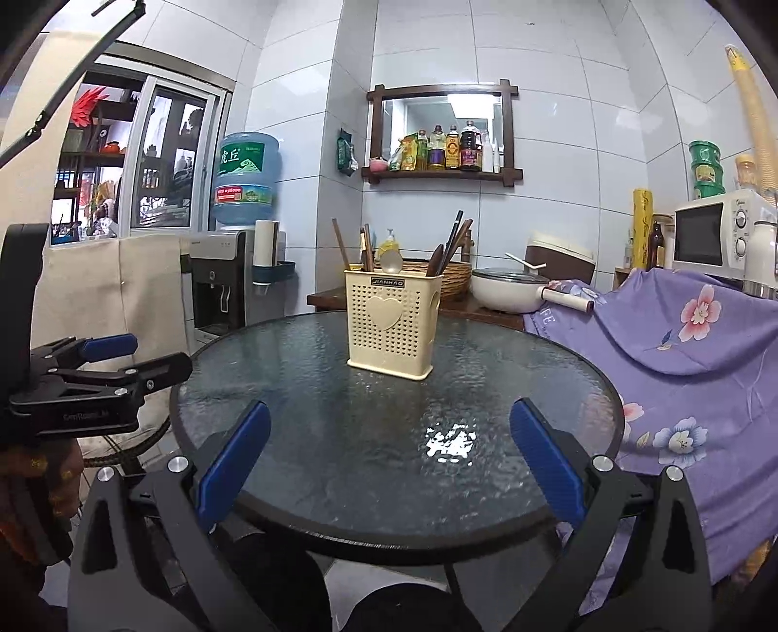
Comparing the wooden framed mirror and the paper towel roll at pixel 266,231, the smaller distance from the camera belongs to the paper towel roll.
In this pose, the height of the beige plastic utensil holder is 15.0 cm.
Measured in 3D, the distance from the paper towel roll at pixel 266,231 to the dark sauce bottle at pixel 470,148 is 92.9 cm.
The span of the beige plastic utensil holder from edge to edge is 13.8 cm.
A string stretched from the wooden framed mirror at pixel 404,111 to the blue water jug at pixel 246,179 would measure 89.8 cm.
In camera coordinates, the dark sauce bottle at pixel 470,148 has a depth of 114.6 cm.
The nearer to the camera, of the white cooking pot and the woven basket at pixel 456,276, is the white cooking pot.
